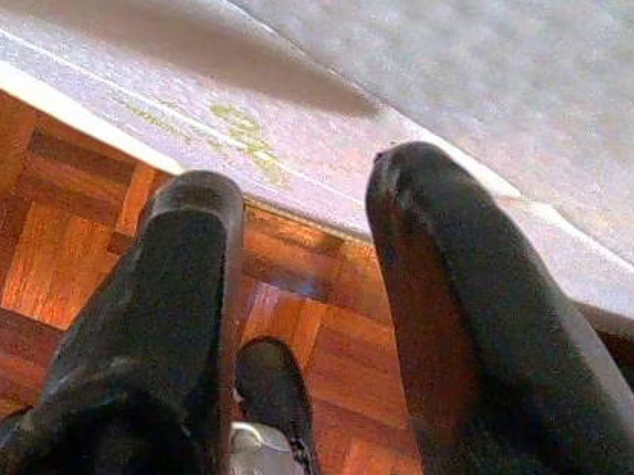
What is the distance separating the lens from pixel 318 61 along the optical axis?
0.323 feet

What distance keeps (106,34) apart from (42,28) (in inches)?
1.09

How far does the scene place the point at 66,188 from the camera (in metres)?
0.703

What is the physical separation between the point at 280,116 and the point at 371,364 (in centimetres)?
57.0

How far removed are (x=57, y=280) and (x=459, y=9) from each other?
0.719 metres

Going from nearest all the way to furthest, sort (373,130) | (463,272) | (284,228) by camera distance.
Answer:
(463,272)
(373,130)
(284,228)

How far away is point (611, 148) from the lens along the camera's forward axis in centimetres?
8.9

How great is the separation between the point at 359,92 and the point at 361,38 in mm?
17

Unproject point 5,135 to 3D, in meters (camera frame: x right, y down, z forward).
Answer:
(-0.359, -0.118, 0.705)

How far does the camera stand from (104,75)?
0.179 meters

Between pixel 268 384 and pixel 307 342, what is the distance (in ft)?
0.265

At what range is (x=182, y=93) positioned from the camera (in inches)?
6.47

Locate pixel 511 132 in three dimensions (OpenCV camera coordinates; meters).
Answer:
(0.028, -0.015, 0.090)

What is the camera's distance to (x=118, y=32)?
0.433 feet

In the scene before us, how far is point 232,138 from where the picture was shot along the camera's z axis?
0.210 m

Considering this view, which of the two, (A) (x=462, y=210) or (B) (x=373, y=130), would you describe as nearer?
(A) (x=462, y=210)

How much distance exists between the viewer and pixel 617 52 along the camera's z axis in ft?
0.225

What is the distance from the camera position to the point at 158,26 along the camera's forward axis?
11.8cm

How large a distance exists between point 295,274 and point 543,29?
62.3 cm

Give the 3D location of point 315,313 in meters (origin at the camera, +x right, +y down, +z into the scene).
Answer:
(-0.002, 0.085, 0.690)

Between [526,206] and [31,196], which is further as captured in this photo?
[31,196]

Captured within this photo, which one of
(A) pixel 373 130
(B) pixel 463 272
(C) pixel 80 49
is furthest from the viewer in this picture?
(C) pixel 80 49

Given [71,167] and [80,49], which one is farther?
[71,167]
